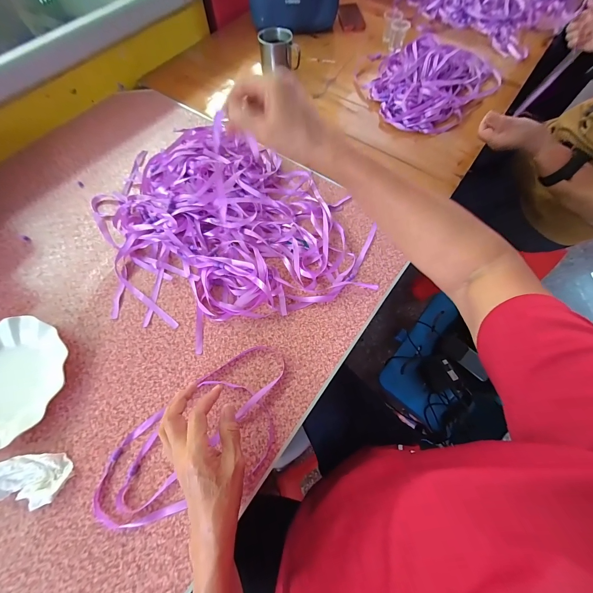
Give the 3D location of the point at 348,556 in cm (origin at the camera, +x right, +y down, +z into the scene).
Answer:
(4.8, 23.9, 24.9)

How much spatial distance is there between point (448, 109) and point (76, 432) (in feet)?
3.164

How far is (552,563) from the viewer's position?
0.133 metres

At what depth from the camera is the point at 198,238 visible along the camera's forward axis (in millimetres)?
493

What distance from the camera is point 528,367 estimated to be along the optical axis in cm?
22.3

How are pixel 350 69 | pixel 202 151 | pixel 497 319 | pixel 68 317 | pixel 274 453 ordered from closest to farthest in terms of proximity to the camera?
pixel 497 319
pixel 274 453
pixel 68 317
pixel 202 151
pixel 350 69

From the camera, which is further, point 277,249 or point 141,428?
point 277,249

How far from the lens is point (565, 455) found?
0.172 m

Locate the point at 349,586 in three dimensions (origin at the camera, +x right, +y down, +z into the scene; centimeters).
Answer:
(4.3, 23.6, 22.1)

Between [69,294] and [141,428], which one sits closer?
[141,428]

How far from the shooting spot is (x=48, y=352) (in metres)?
0.407

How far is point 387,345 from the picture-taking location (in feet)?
3.772

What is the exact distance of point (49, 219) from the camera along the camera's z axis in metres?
0.528

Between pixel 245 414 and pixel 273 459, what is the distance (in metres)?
0.069

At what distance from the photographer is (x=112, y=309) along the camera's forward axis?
454mm

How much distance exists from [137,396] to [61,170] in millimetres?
523

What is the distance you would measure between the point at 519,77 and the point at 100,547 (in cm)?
128.5

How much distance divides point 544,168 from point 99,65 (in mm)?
1012

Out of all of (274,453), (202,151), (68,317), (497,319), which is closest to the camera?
(497,319)

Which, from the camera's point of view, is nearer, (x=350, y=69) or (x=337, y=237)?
(x=337, y=237)

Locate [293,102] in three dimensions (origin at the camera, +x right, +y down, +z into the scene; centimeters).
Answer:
(-0.3, -19.4, 27.2)

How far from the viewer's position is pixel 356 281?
0.470 m

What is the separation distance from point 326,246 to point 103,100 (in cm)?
67.9
